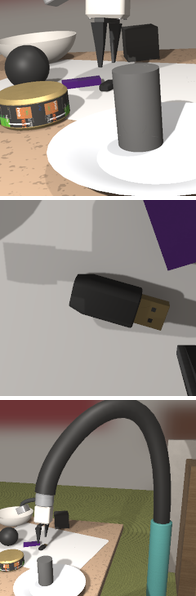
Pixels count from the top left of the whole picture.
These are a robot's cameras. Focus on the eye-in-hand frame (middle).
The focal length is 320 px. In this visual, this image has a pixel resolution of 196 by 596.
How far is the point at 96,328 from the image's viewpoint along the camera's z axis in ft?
0.48

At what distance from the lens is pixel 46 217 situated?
0.13m

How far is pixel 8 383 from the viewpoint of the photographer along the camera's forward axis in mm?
172

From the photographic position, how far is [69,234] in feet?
0.42

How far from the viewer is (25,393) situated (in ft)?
0.57

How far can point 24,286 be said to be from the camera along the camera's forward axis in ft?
0.47

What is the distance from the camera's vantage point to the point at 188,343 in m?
0.14

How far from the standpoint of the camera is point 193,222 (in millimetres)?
108
